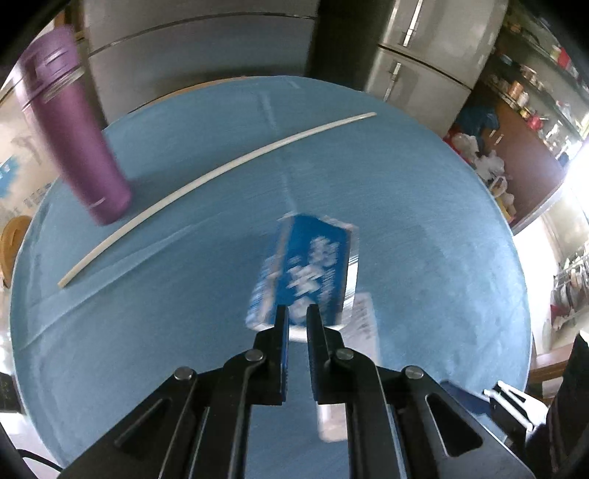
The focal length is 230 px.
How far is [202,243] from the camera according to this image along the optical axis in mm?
194

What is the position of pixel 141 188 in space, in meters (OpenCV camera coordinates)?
(-0.181, -0.076, 0.213)

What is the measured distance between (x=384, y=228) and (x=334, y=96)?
0.327 metres

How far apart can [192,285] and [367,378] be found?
158 mm

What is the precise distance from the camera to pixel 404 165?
29.6 cm

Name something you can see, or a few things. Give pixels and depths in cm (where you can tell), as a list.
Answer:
- blue toothpaste box [309,272]: 14.4 cm
- long white strip [219,171]: 23.4 cm
- purple flask [73,136]
- blue tablecloth [147,332]: 15.0 cm

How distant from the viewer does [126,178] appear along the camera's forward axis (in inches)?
8.54

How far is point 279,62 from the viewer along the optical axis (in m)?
0.419

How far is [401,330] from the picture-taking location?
7.17 inches

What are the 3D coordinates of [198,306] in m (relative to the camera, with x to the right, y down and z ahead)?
(-0.078, 0.043, 0.169)

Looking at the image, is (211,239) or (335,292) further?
(211,239)

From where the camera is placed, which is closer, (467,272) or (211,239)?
(211,239)

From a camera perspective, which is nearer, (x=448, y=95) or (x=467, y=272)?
(x=467, y=272)

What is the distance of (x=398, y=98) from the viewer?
573 mm

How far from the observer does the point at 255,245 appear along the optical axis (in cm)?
20.0

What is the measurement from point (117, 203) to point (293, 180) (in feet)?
0.665

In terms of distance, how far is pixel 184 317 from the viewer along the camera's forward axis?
0.532 ft

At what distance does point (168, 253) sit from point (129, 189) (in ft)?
0.372
